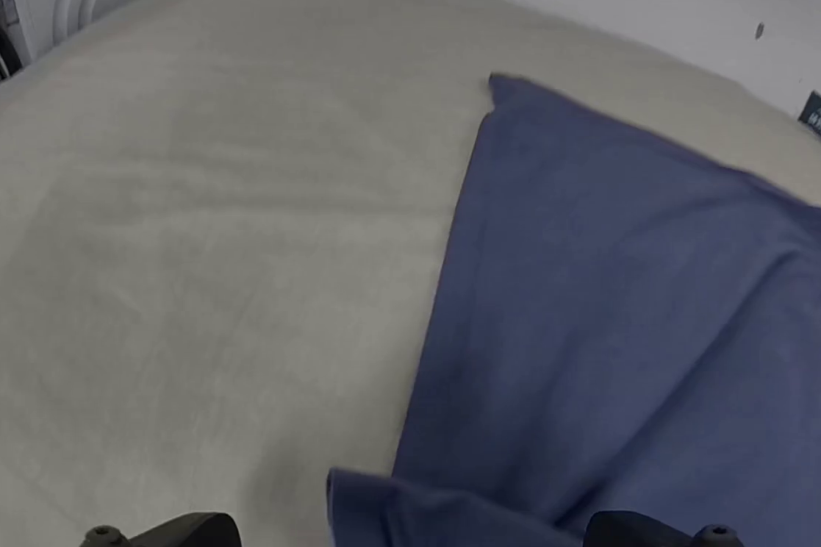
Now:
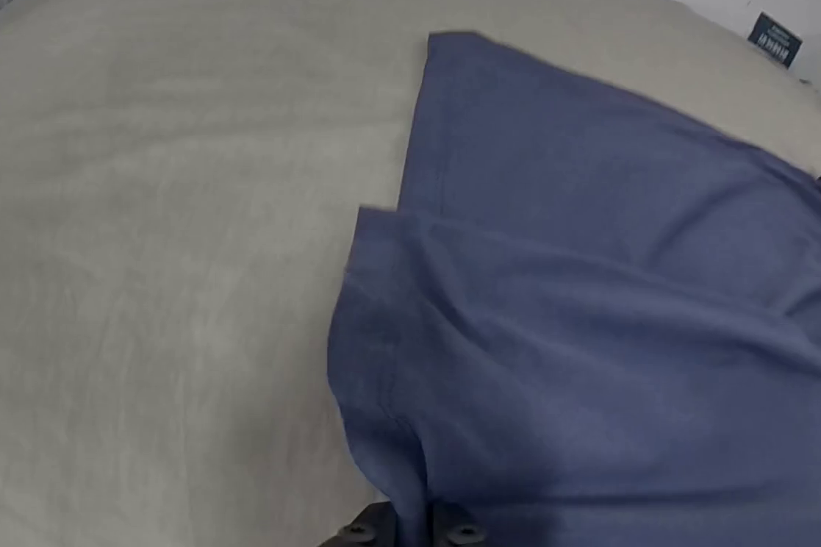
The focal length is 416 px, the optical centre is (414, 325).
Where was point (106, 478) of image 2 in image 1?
[126, 483]
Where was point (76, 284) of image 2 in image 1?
[125, 322]
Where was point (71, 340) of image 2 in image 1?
[115, 368]
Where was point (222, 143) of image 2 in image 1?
[262, 215]
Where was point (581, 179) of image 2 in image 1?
[579, 277]
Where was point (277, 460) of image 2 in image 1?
[262, 495]
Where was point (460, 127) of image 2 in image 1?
[473, 220]
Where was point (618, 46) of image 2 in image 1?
[654, 132]
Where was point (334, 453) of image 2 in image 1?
[308, 498]
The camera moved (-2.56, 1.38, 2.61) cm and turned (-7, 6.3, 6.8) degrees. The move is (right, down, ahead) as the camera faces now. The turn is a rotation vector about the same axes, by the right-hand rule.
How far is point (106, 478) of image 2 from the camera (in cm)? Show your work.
Same point in image 1: (126, 483)
Lens distortion: too large to triangulate
Depth: about 11.1 cm
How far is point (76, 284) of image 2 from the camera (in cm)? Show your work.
Same point in image 1: (125, 322)
Lens distortion: too large to triangulate
Depth: about 14.2 cm
